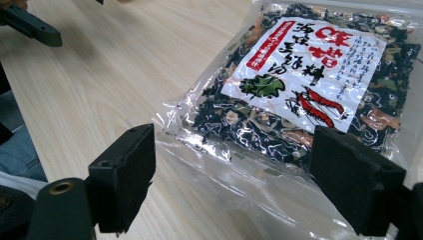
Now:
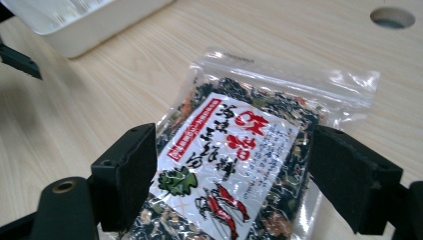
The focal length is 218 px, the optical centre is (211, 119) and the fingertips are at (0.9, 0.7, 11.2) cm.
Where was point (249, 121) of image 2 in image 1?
[331, 35]
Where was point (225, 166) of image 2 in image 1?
[313, 72]
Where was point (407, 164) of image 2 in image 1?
out of view
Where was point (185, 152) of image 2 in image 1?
[265, 62]
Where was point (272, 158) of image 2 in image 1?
[363, 64]
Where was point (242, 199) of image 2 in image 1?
[336, 99]
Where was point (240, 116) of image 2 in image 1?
[320, 31]
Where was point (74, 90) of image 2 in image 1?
[130, 26]
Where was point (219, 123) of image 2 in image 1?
[298, 37]
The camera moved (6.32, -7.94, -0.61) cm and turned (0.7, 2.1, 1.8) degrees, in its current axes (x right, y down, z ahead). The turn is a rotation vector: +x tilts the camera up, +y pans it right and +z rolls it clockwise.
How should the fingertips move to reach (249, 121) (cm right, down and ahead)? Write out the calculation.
Match in image 1: (331, 35)
Lens distortion: small
Without the rotation = (331, 35) rotated by (-0.7, -2.1, -1.8) degrees = (318, 36)
Shift in y = 36 - 121 = -85 px
Pixels from centre = 36 - 119 = -83 px
Depth = (focal length * move down - pixels from centre * move ahead) / shift = (218 * (-7.94) - (-83) * (-0.61)) / (-85) = (-1730.92 - 50.63) / (-85) = -1781.55 / (-85) = 21.0 cm
Right of the camera = (x - centre x) * depth / focal length = (249 - 211) * 21.0 / 218 = 3.7 cm
Down from the camera = (y - centre y) * depth / focal length = (121 - 119) * 21.0 / 218 = 0.2 cm
From the fingertips = (right, down, depth) - fingertips = (3.7, 0.2, 21.0) - (0.9, 0.7, 11.2) = (2.8, -0.5, 9.8) cm
Would the fingertips close on that exact spot? no
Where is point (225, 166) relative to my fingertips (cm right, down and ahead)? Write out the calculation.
Match in image 1: (313, 72)
Lens distortion: small
Without the rotation = (313, 72) rotated by (-0.7, -2.1, -1.8) degrees = (302, 73)
Shift in y = 73 - 166 = -93 px
Pixels from centre = 73 - 119 = -46 px
Depth = (focal length * move down - pixels from centre * move ahead) / shift = (218 * (-7.94) - (-46) * (-0.61)) / (-93) = (-1730.92 - 28.06) / (-93) = -1758.98 / (-93) = 18.9 cm
Right of the camera = (x - centre x) * depth / focal length = (225 - 211) * 18.9 / 218 = 1.2 cm
Down from the camera = (y - centre y) * depth / focal length = (166 - 119) * 18.9 / 218 = 4.1 cm
From the fingertips = (right, down, depth) - fingertips = (1.2, 4.1, 18.9) - (0.9, 0.7, 11.2) = (0.3, 3.4, 7.7) cm
Would the fingertips close on that exact spot? no
